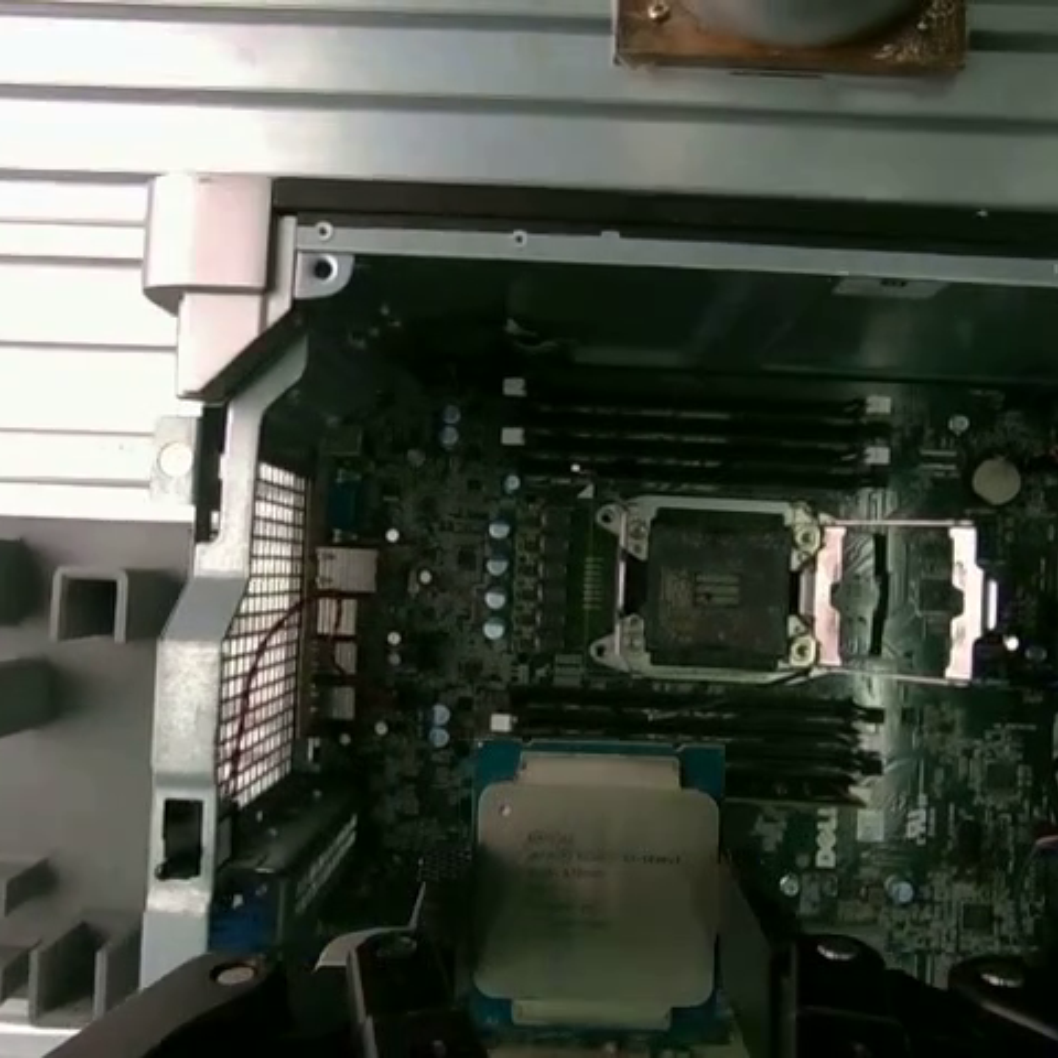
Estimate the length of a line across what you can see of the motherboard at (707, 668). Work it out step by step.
Actual size ≈ 30.0 cm
Edges: (312, 643), (1040, 690)
Apparent size = sqrt((1040 - 312)^2 + (690 - 643)^2) = 730 px
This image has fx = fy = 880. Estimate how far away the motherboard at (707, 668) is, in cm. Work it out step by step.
Distance = focal length * actual size / apparent size = 880 * 30.0 / 730 = 36.2 cm
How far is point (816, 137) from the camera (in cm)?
39.6
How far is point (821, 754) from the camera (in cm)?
36.1
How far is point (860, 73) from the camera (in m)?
0.395
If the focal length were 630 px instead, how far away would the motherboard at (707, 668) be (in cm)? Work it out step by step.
Distance = focal length * actual size / apparent size = 630 * 30.0 / 730 = 25.9 cm
